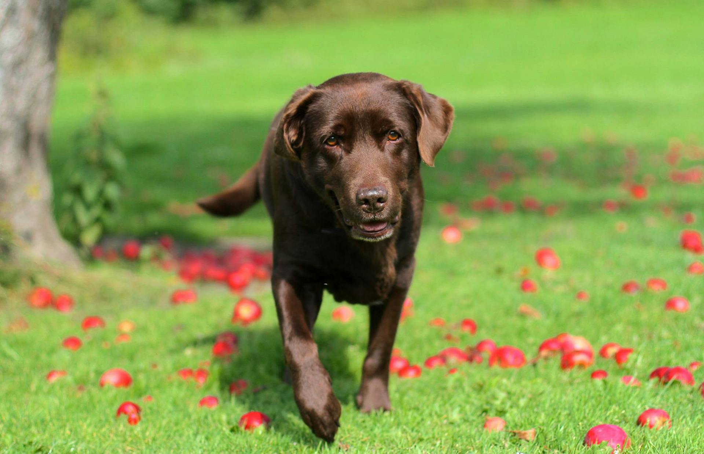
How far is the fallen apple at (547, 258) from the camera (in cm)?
633.6
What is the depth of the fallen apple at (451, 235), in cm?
754.7
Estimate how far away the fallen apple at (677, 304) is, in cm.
508.6
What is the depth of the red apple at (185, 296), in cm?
614.8
